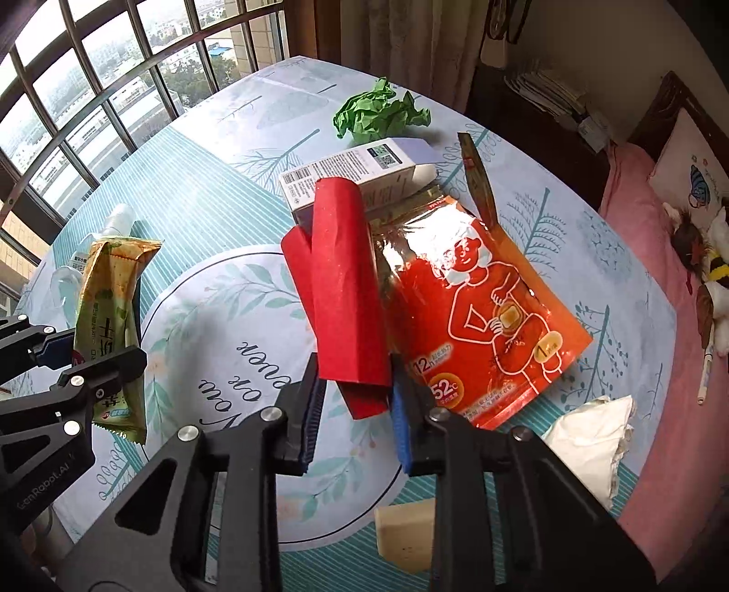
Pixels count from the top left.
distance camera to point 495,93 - 66.5 cm
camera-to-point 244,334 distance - 15.8 cm
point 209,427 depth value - 13.4 cm
